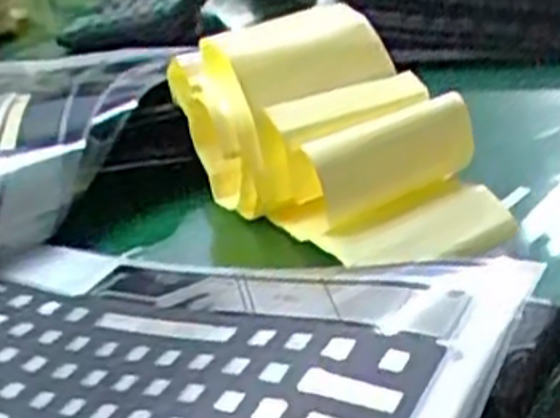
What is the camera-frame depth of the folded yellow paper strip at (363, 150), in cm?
49.5
